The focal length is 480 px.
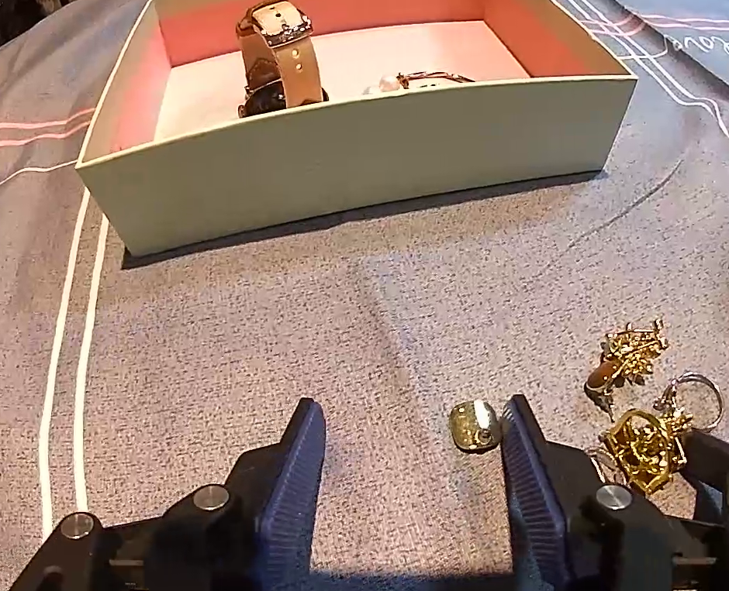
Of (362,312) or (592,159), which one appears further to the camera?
(592,159)

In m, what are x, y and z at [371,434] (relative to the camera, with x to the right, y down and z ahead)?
(0.002, 0.037, 0.123)

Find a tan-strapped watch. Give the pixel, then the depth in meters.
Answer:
(278,51), 0.160 meters

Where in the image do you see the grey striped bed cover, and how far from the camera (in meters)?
[495, 291], 0.147 meters

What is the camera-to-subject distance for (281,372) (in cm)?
13.5

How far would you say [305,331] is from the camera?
14.3 cm

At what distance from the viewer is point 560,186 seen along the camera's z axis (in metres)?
0.17

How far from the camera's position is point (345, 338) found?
0.14 meters

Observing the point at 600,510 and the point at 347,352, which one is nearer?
the point at 600,510

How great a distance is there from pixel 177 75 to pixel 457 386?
0.23m

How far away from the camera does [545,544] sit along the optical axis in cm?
7.1

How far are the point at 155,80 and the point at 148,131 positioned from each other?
3.6cm

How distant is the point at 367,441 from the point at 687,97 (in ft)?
0.81

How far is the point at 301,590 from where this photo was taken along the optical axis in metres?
0.10

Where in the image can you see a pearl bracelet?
[417,80]

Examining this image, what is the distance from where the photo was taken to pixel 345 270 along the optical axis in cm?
15.6

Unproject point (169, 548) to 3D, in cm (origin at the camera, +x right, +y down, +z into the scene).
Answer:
(-3.2, 4.0, 6.4)

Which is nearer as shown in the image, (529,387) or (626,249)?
(529,387)

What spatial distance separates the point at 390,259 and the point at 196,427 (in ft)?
0.27

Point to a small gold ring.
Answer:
(475,424)

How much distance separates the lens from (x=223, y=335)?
0.473 ft

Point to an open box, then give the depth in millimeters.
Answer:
(355, 152), 149 millimeters
